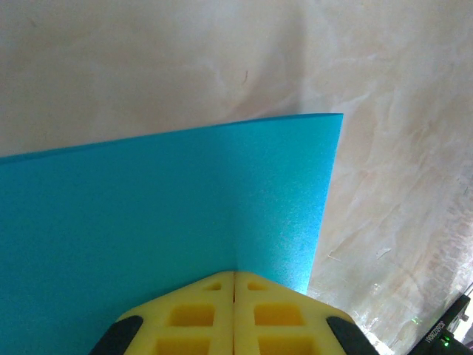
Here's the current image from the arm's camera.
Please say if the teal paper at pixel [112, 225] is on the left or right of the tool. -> Left.
